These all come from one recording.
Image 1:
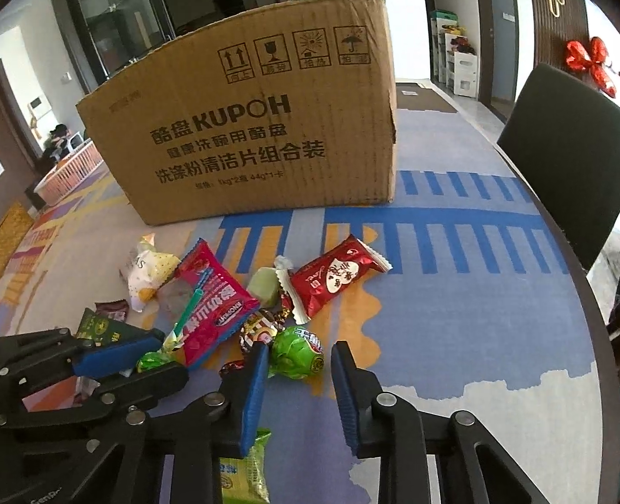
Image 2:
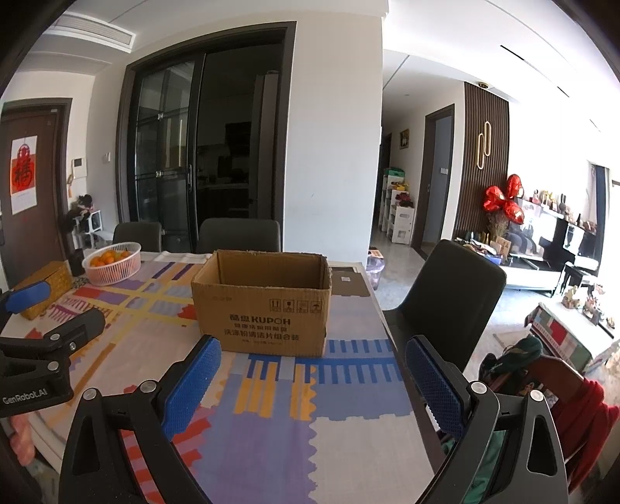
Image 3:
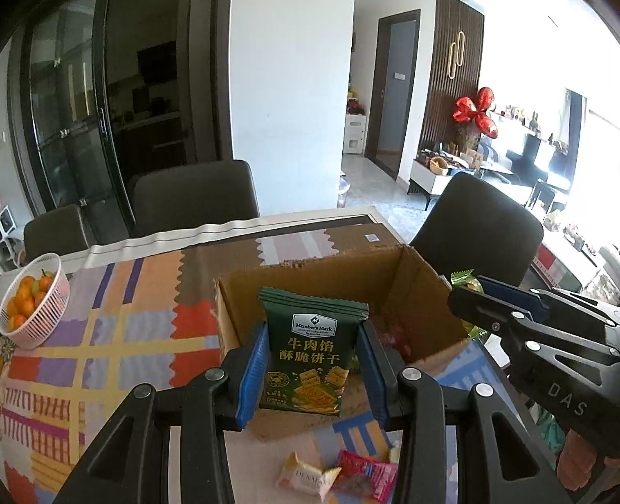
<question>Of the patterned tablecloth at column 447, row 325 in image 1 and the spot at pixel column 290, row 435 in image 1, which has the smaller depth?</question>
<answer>the spot at pixel column 290, row 435 in image 1</answer>
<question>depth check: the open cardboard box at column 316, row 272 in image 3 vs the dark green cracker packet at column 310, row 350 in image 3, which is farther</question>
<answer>the open cardboard box</answer>
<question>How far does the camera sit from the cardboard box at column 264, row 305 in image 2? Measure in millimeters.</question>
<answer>372 millimetres</answer>
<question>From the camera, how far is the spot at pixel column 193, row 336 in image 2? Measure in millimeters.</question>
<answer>446 millimetres</answer>
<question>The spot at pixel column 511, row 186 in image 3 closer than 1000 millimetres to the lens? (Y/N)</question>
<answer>N</answer>
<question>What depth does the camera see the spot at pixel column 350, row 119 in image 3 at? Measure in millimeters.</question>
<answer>3139 millimetres</answer>
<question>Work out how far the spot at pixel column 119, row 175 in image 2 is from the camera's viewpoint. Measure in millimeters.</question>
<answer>1473 millimetres</answer>
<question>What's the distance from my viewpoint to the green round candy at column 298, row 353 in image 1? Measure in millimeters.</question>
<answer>112 millimetres</answer>
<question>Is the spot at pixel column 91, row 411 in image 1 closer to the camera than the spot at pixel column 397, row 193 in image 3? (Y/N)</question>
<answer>Y</answer>
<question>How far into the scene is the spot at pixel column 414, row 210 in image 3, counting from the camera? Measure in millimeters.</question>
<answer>2263 millimetres</answer>
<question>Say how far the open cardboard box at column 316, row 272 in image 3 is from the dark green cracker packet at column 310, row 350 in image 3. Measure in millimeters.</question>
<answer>169 millimetres</answer>
